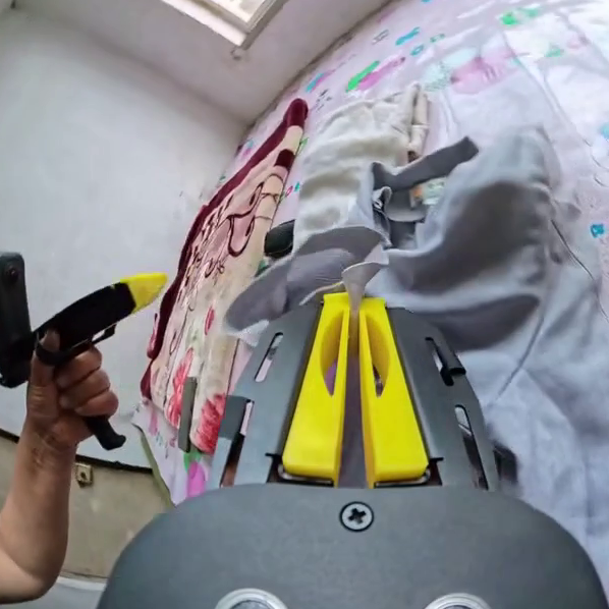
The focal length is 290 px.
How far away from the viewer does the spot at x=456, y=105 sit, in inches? Approx. 14.7 inches.
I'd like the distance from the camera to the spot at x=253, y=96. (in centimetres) Approx. 192.4 centimetres.
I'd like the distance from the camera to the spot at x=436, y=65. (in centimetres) Approx. 46.4 centimetres.
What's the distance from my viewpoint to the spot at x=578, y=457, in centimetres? Approx. 12.2 centimetres.
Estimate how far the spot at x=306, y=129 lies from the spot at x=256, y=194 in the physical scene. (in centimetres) Approx. 31.7 centimetres.
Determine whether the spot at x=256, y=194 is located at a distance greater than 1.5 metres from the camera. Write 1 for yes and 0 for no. 0
